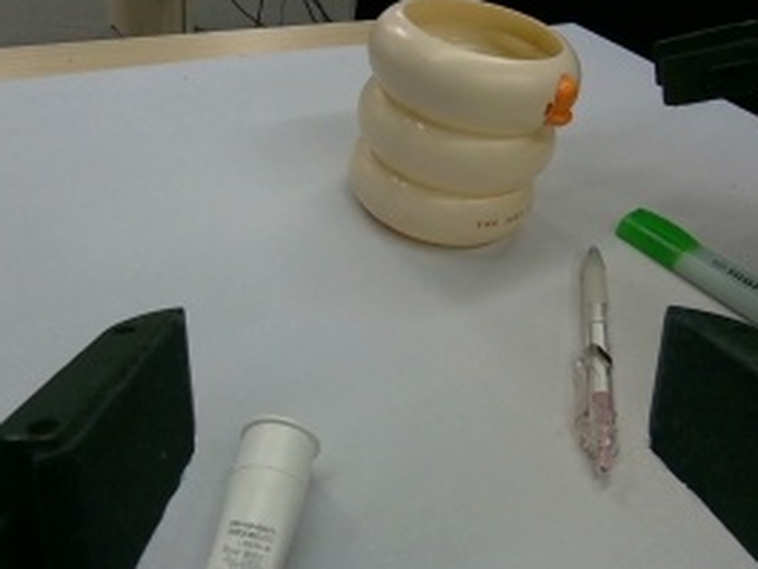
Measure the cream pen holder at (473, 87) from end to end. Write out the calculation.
Real size ≈ 12.8 cm
Edge pixels: (422, 237), (492, 5)
Size in pixels = √((492 − 422)² + (237 − 5)²) = 242 px
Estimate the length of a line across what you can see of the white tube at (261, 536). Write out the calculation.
Real size ≈ 1.9 cm
Edge pixels: (222, 525), (288, 544)
Size in pixels = √((288 − 222)² + (544 − 525)²) = 69 px
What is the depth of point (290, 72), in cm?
45.2
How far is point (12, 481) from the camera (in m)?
0.063
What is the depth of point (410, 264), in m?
0.307
